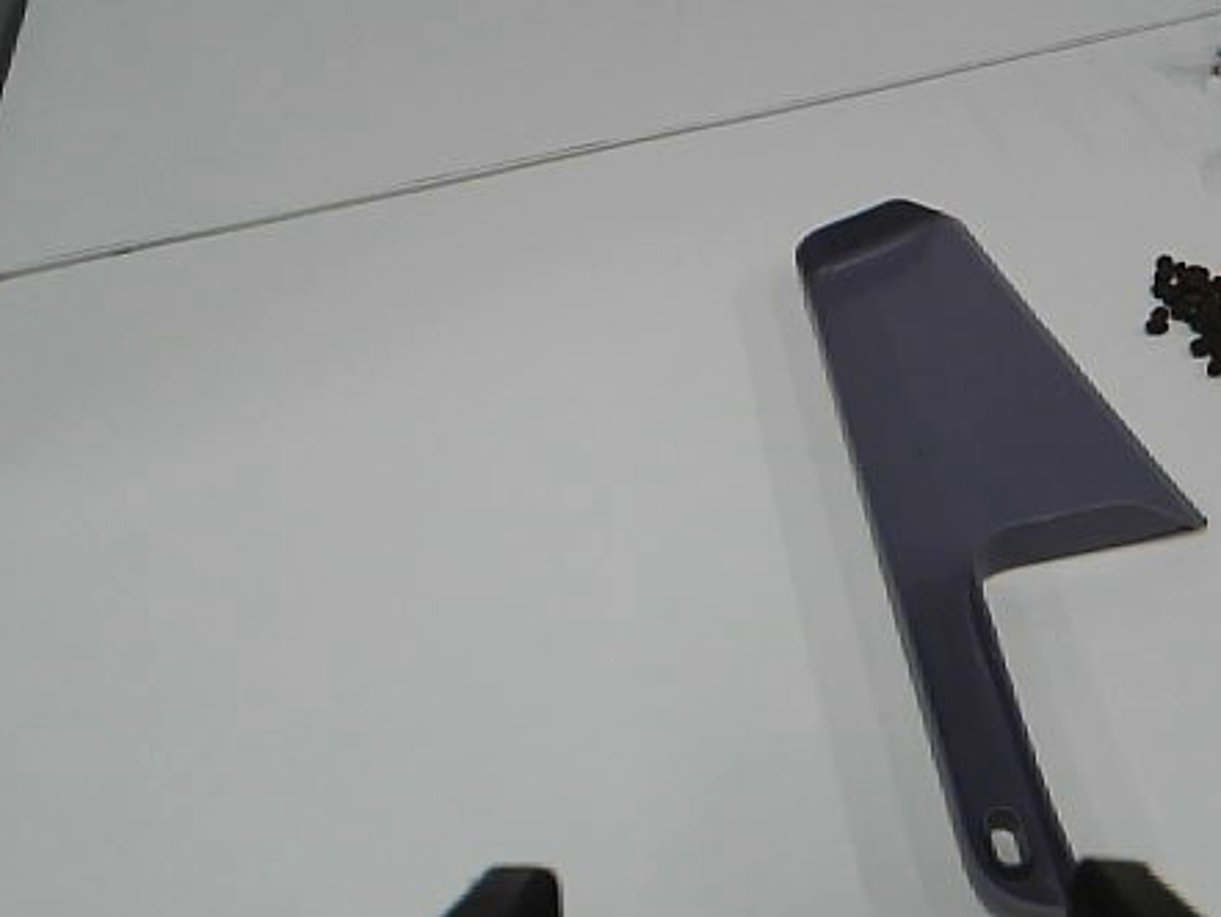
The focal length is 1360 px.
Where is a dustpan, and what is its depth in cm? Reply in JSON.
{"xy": [968, 443], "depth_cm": 53.1}
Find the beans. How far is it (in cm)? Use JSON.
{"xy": [1214, 321], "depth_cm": 56.5}
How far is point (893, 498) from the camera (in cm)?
51.6
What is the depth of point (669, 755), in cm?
45.1
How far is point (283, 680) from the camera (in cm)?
48.9
